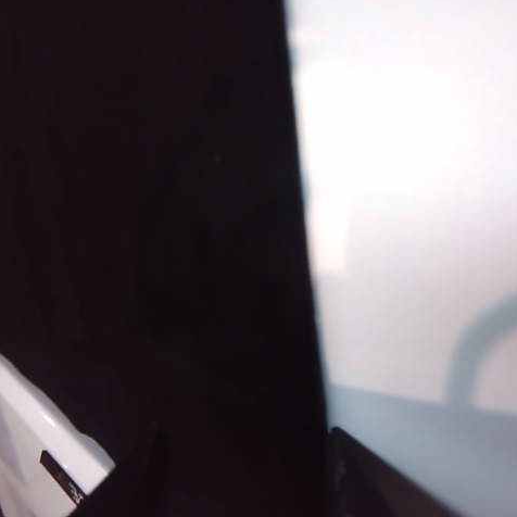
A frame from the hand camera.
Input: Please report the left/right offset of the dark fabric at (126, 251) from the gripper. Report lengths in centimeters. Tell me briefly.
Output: I'd say 4.1 centimeters to the left.
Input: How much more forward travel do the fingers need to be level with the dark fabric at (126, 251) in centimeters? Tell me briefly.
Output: About 5.6 centimeters along the axis.
